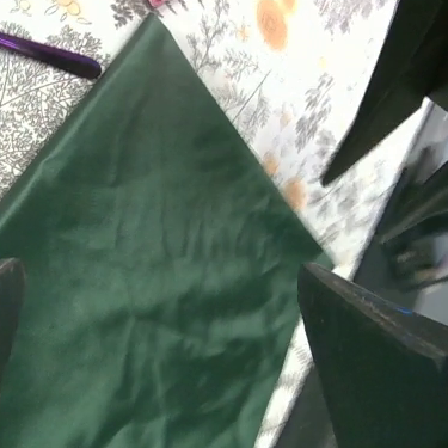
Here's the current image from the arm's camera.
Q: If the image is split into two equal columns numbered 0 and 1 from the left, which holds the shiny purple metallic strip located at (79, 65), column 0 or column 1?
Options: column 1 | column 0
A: column 0
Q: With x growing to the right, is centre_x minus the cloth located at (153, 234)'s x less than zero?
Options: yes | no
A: no
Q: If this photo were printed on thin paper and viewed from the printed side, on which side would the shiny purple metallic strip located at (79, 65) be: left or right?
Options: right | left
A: left
